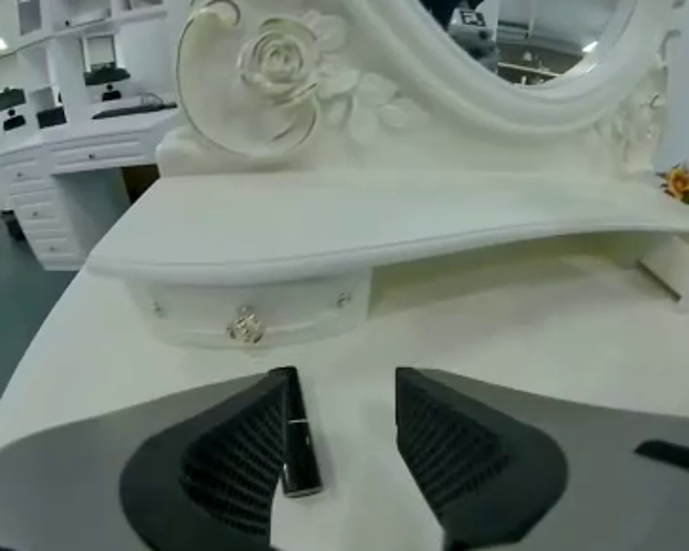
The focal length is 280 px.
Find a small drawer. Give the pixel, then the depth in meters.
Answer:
[248,311], 0.179 meters

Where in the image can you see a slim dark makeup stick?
(294, 432)

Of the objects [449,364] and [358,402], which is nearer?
[358,402]

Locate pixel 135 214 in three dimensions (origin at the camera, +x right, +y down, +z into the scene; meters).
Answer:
(-0.152, -0.040, 0.177)

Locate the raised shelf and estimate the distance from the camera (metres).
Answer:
(366, 220), 0.184 metres

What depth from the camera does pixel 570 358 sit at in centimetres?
20.7

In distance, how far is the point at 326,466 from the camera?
15.2 centimetres

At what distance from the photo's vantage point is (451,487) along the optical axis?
7.1 centimetres

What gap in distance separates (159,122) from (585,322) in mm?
1447

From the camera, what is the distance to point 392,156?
0.845 ft

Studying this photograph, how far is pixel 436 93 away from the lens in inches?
8.49

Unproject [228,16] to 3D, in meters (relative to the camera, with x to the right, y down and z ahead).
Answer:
(-0.090, -0.193, 0.154)

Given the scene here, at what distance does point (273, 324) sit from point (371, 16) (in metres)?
0.244

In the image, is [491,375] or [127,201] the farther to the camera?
[127,201]

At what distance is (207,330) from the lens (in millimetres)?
190

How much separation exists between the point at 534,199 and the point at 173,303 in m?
0.314

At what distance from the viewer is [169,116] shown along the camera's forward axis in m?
1.064

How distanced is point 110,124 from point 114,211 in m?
0.640

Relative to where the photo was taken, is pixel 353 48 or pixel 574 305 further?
pixel 574 305

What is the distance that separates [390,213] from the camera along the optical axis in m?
0.196
